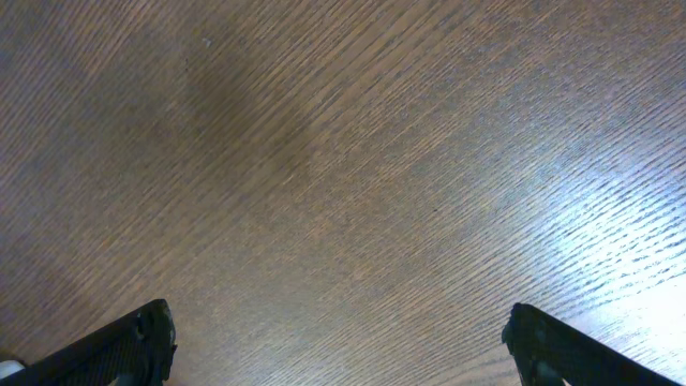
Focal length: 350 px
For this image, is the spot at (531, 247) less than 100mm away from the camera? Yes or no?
no

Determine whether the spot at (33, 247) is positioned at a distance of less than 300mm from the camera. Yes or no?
yes

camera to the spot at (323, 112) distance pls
173mm

